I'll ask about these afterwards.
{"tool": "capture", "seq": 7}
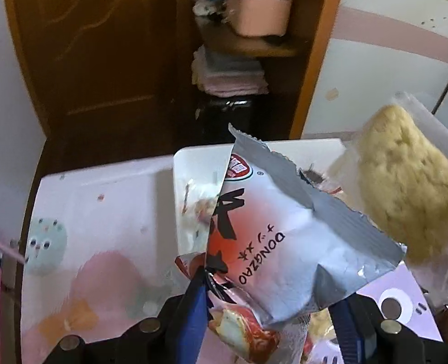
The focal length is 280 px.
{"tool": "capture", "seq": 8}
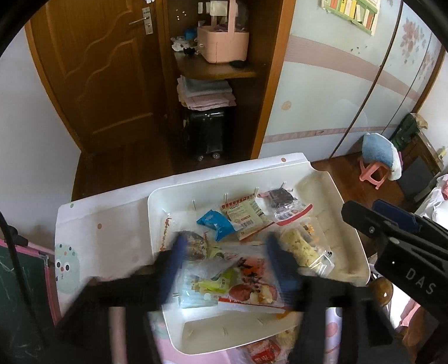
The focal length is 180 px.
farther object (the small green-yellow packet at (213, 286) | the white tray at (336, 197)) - the white tray
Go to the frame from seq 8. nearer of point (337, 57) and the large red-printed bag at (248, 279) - the large red-printed bag at (248, 279)
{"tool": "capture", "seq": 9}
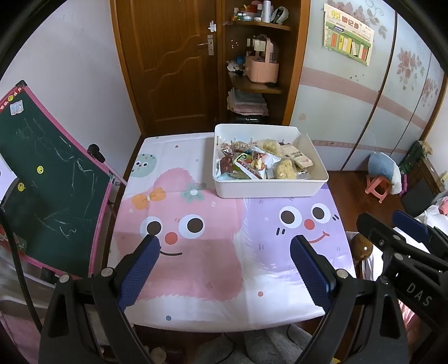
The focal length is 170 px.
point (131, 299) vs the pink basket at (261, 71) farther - the pink basket at (261, 71)
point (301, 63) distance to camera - 650 millimeters
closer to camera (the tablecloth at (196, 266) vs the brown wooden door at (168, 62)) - the tablecloth
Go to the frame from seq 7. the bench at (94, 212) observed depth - 455 millimeters
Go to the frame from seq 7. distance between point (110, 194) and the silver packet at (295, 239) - 452 millimeters
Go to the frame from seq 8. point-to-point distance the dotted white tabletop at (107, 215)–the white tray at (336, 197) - 453 millimeters
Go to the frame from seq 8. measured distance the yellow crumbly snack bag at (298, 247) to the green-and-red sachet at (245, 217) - 106 millimeters
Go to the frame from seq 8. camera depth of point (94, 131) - 1121 millimeters
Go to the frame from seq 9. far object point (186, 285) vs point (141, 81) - point (141, 81)
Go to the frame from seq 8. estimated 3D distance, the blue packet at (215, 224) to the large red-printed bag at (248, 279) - 114 millimeters
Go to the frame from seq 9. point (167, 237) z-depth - 405 millimeters
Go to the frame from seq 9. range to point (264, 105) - 1181 millimeters
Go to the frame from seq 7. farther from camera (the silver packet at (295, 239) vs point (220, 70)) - point (220, 70)
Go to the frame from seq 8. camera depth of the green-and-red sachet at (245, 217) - 309 millimeters
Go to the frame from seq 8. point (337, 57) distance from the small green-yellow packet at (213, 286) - 930 millimeters
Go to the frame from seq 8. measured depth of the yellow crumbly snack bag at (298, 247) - 241 millimeters
